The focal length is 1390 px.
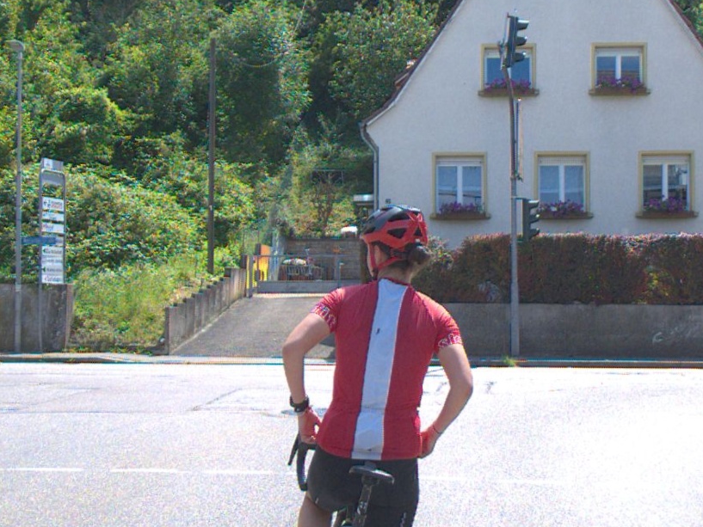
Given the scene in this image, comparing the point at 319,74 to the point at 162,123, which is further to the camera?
the point at 319,74

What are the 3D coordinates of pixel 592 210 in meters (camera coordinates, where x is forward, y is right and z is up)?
(34.85, 6.02, 1.28)

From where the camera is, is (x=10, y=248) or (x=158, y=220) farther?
(x=158, y=220)

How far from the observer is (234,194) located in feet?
159

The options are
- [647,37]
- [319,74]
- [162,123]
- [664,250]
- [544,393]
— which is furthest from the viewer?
[319,74]

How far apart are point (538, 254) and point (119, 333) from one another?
370 inches

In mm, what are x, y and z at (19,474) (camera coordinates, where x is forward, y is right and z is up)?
(10424, -2497, -1512)

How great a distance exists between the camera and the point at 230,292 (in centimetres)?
3870

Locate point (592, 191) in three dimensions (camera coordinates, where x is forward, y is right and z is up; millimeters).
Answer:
(34863, 6031, 1717)

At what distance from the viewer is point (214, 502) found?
9.06m

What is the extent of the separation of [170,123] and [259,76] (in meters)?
3.93

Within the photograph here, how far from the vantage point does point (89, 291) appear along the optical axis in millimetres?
32190

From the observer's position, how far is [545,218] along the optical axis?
115ft

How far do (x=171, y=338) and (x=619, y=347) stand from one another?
9.70 metres

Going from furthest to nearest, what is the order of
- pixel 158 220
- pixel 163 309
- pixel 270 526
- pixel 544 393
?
pixel 158 220, pixel 163 309, pixel 544 393, pixel 270 526

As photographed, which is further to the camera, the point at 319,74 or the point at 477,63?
the point at 319,74

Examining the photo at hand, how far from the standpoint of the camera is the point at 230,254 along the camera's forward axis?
4260cm

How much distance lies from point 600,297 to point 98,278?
1180 centimetres

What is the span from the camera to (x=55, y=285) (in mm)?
30743

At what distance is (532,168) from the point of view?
34969mm

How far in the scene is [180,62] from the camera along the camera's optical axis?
53.2 metres

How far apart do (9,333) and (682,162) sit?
16.9 meters

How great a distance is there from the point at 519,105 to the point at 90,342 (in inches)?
416
